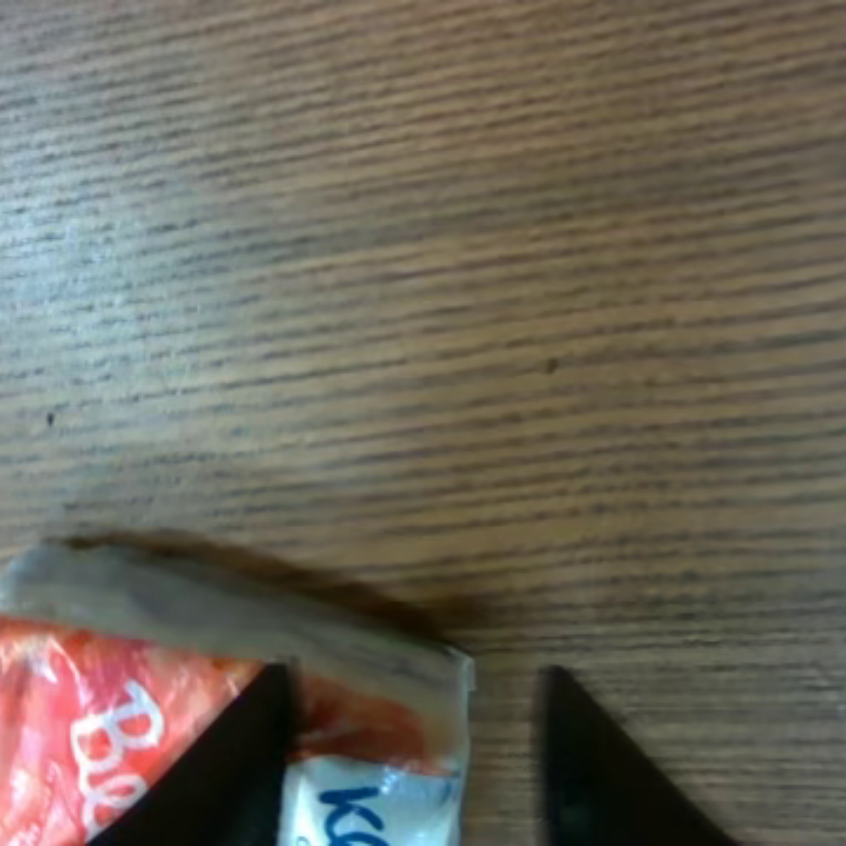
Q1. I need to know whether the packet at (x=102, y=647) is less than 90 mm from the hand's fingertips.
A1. Yes

